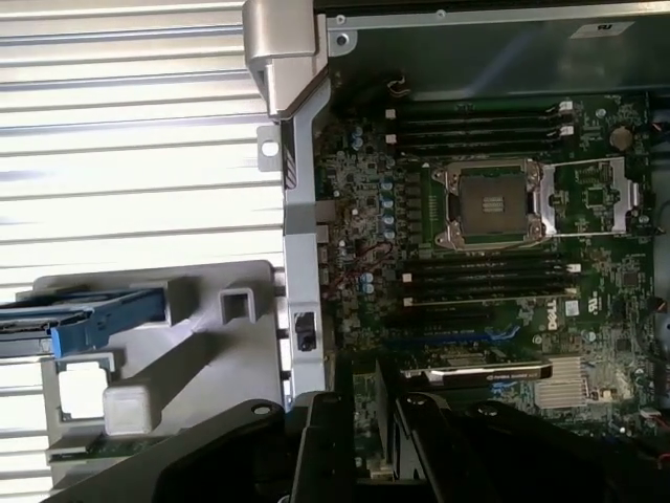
> Which direction, left or right, would you tug the chip located at (494, 206) to get it farther from the middle of the image?
(A) left (B) right
B
> Sweeping sideways from the photo's centre, which direction gets you to the edge without ever passing the chip located at (494, 206), right or left?
(A) right (B) left
B
